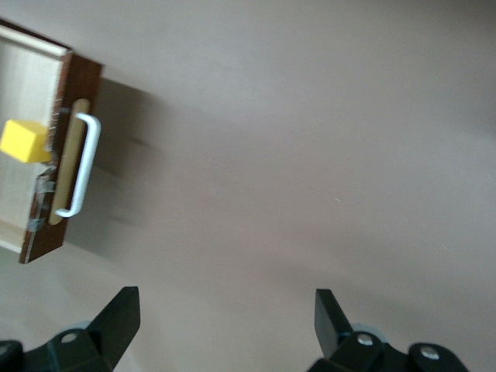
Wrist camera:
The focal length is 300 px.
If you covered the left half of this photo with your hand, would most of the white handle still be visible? No.
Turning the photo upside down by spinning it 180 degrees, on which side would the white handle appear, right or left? Right.
